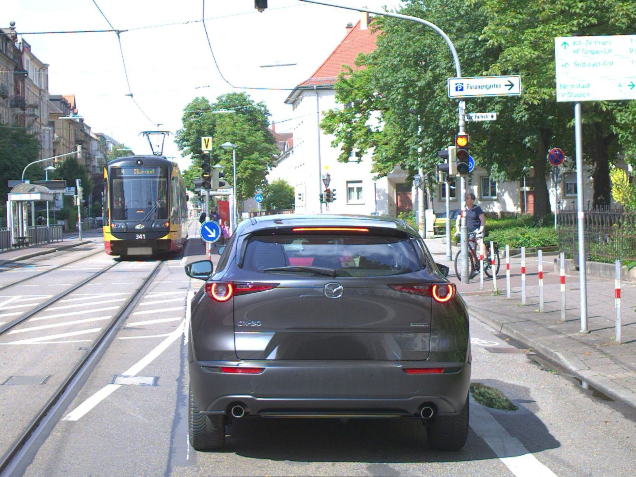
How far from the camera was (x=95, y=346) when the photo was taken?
51.1 feet

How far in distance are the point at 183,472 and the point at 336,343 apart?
1.19 meters

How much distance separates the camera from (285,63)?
62.5 meters

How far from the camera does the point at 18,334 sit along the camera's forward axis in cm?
1743

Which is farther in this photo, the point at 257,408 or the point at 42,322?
the point at 42,322

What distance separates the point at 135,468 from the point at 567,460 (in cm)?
280

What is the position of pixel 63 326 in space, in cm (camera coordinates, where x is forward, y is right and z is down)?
(1837, -345, 118)

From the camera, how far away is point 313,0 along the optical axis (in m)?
27.9

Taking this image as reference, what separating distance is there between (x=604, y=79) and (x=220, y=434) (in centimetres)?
911

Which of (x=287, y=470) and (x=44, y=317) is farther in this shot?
(x=44, y=317)

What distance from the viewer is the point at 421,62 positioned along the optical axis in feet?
162

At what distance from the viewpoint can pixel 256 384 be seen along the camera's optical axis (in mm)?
8060

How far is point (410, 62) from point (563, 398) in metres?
37.0

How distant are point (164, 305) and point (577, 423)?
13.0 metres

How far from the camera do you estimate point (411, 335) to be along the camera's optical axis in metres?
8.13

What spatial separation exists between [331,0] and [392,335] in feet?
67.3

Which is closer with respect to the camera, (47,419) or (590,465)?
(590,465)

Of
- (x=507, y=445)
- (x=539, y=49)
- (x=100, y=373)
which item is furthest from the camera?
(x=539, y=49)

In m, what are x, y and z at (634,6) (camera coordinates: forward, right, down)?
(33.11, 7.66, -5.59)

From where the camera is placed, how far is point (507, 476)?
816 centimetres

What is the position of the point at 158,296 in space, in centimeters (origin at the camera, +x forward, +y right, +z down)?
(2474, -289, 104)

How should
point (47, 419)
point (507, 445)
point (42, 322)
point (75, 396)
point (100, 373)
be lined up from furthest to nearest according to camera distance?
point (42, 322)
point (100, 373)
point (75, 396)
point (47, 419)
point (507, 445)

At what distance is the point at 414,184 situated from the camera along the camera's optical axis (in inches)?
3073
